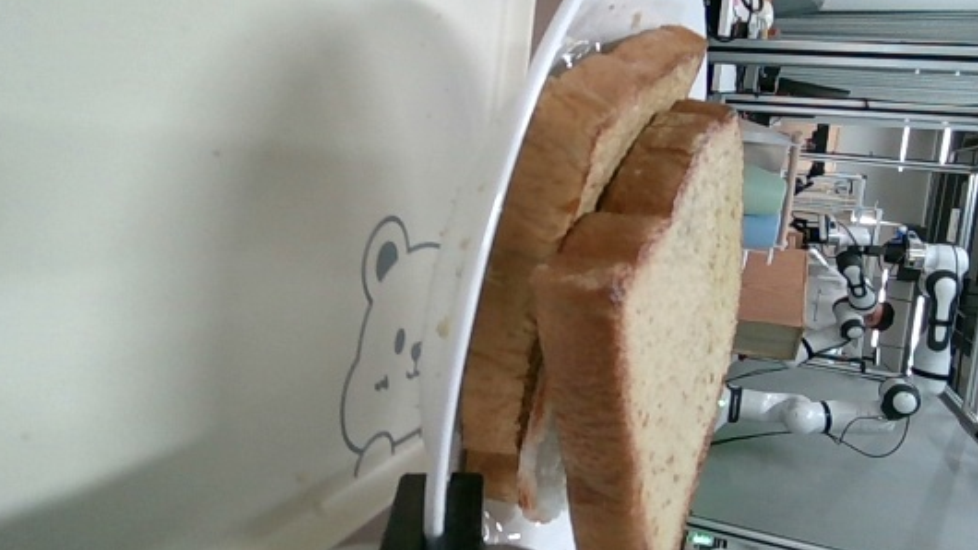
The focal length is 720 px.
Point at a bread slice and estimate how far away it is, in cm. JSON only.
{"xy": [595, 107], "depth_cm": 16.0}
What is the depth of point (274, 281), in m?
0.219
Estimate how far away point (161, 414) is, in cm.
18.3
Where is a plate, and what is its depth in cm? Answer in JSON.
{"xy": [209, 37], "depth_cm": 18.4}
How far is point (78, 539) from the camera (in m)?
0.165
